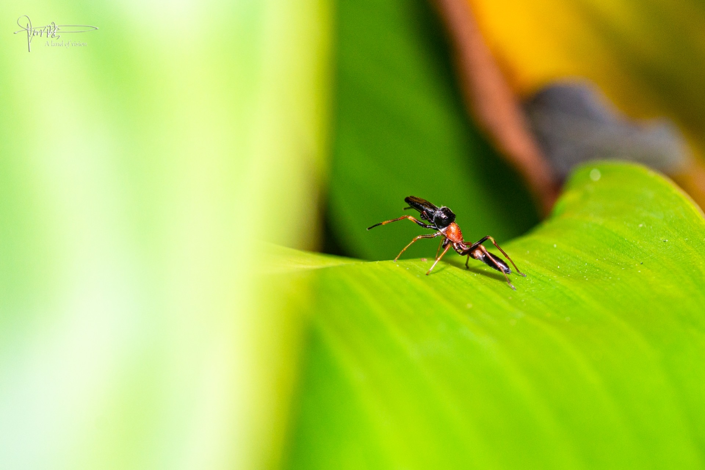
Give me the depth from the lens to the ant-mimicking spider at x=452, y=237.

Around 4.9 cm

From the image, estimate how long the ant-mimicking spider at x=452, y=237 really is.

Around 1.0 cm

